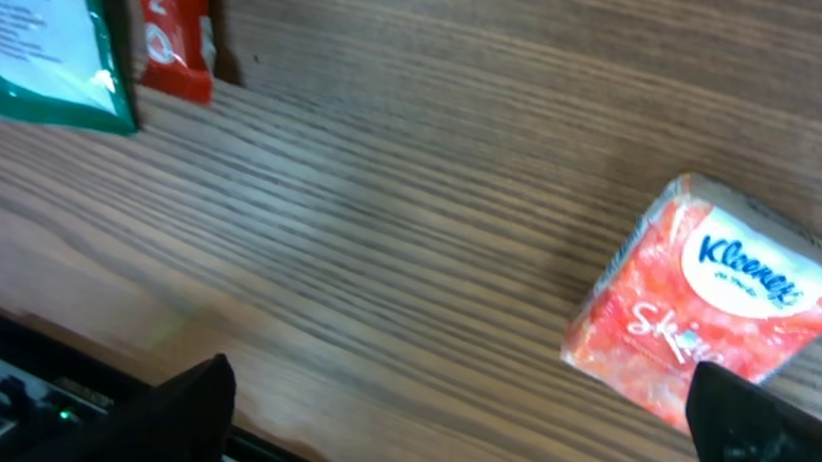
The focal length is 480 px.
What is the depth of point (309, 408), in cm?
26.9
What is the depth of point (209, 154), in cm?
21.0
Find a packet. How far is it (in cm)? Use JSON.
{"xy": [723, 288], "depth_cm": 13.3}
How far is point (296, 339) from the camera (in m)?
0.246
